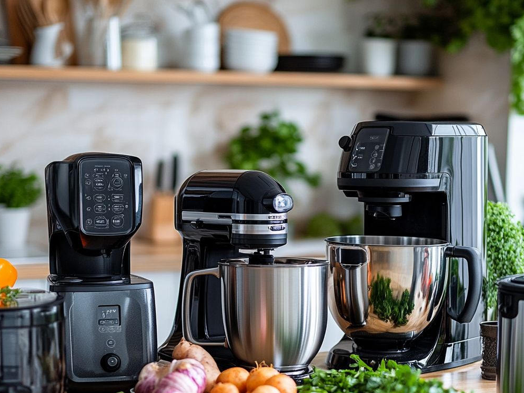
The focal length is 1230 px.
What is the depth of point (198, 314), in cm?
228.9
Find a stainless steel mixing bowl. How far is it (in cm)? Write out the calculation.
Pixel: (394, 283)
Edge pixels: (328, 289), (481, 278)
Size in the image = √((481 − 328)² + (289 − 278)²) = 153 px
True size ≈ 27.0 cm
Depth = focal length × true size / size in the image = 1230 × 27.0 / 153 = 217.1 cm
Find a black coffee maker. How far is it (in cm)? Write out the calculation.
Pixel: (428, 209)
Edge pixels: (412, 123), (435, 368)
Size in the image = √((435 − 412)² + (368 − 123)²) = 246 px
True size ≈ 46.0 cm
Depth = focal length × true size / size in the image = 1230 × 46.0 / 246 = 230.0 cm
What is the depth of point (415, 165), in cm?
225.2
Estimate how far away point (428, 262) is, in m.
2.15
